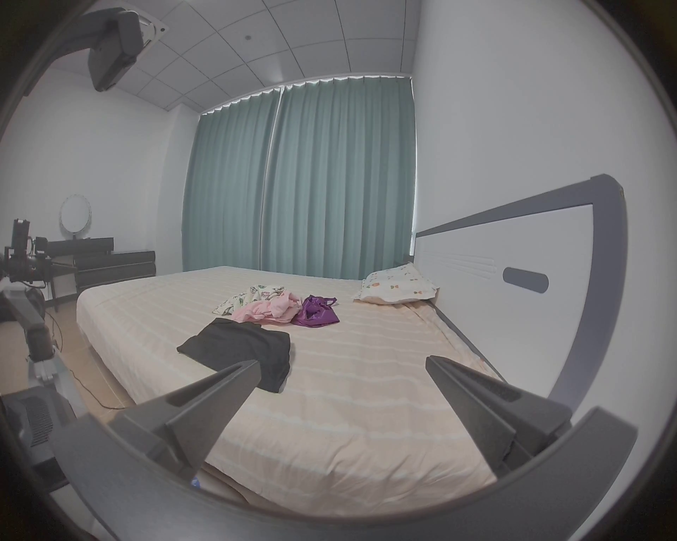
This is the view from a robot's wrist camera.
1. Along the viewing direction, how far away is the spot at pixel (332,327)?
Depth: 65.5 cm.
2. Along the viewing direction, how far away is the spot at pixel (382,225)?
Depth: 187.0 cm.
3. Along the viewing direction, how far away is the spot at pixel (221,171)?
Depth: 210.5 cm.
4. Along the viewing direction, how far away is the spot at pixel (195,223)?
Depth: 228.3 cm.
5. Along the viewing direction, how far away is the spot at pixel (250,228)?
Depth: 212.1 cm.
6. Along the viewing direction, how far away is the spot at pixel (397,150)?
Depth: 170.1 cm.
